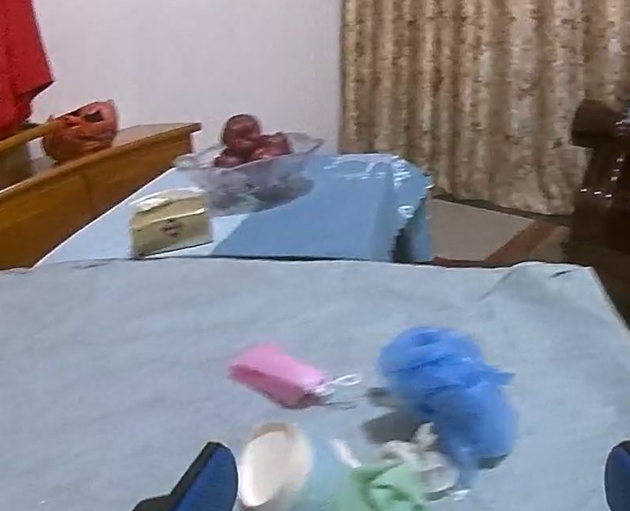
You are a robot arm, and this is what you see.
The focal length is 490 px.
Farther one, pixel (x=43, y=347) or pixel (x=577, y=345)?
pixel (x=43, y=347)
how much behind the desk seen at (x=20, y=434) is pixel (x=366, y=92)
Measure in centimeters. Round it. Digits only.
218
Determine the distance from the desk seen at (x=20, y=434) to pixel (x=504, y=434). Measure in centimeters. Round it. Digits only.
39
Pixel (x=537, y=120) is less than 380 cm from camera, true? Write 1 for yes and 0 for no.
1
